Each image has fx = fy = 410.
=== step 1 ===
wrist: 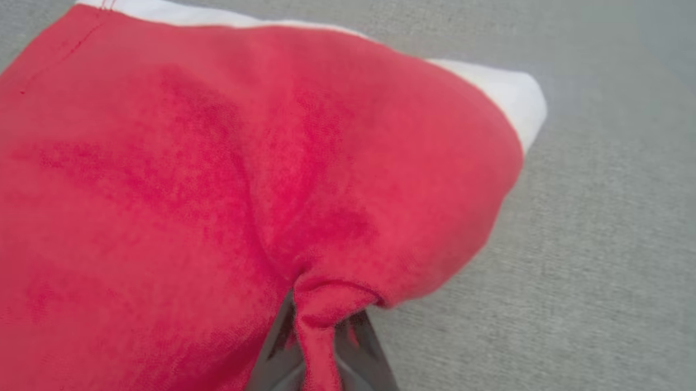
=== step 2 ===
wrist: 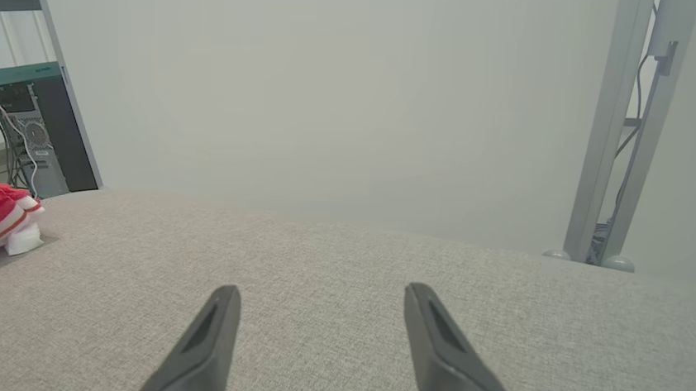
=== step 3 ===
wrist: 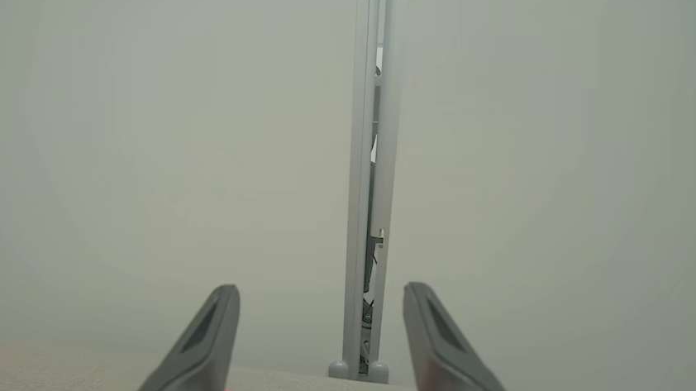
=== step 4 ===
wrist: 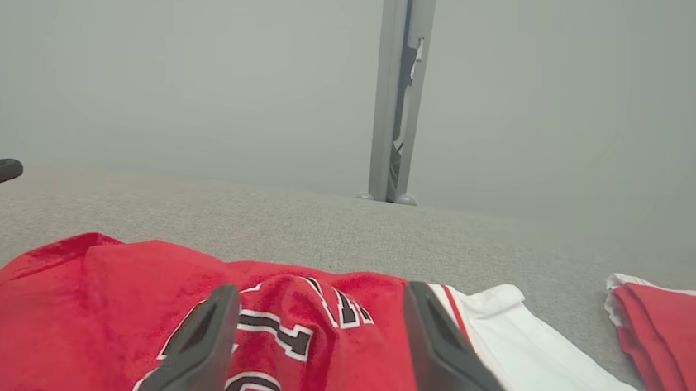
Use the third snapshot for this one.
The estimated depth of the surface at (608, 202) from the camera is six hundred eighty-five millimetres.
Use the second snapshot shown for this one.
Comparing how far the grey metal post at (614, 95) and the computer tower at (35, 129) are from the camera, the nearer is the grey metal post.
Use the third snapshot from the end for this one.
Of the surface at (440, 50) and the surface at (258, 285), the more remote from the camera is the surface at (440, 50).
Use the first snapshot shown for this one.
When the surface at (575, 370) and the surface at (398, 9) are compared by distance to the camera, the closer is the surface at (575, 370).
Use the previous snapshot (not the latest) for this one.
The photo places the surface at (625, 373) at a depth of seven hundred eight millimetres.
